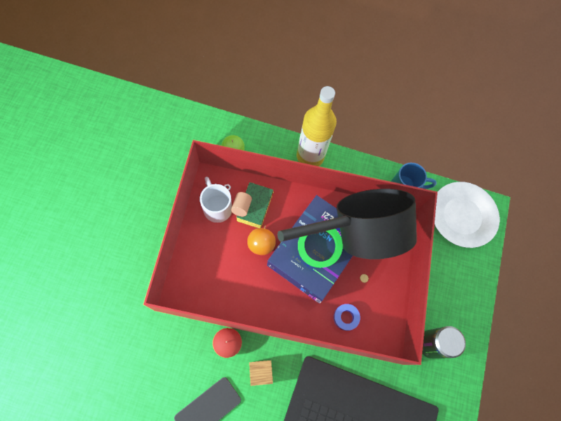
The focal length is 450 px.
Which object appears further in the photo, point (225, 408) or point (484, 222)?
point (484, 222)

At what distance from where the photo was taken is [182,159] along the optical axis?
1.206 meters

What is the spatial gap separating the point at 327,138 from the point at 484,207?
1.563ft

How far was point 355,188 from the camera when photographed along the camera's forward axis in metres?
1.156

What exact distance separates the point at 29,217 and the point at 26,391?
0.408 meters

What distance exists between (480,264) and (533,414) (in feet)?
2.929

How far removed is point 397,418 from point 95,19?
2.066 meters

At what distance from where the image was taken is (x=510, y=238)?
1.881 metres

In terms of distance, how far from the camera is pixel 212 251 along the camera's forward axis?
112.8 cm

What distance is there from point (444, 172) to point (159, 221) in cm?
131.3

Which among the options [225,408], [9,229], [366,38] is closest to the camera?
[225,408]

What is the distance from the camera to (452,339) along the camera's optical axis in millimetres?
975

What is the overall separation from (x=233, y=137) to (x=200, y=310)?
443 mm

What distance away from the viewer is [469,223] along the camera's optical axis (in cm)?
119.0

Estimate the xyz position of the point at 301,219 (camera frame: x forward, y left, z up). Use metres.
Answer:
(1.103, -0.050, -0.023)

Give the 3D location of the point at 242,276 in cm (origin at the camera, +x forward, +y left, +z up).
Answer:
(111.2, 9.3, -16.2)

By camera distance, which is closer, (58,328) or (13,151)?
(58,328)

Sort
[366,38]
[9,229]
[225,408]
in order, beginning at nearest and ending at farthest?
[225,408] → [9,229] → [366,38]

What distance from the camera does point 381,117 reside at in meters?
2.030

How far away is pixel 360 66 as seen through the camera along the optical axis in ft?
6.928

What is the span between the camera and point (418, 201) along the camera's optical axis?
114.9 cm

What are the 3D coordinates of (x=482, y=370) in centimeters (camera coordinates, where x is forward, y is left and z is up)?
(107.6, -47.7, -37.9)

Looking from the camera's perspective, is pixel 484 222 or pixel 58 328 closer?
pixel 58 328
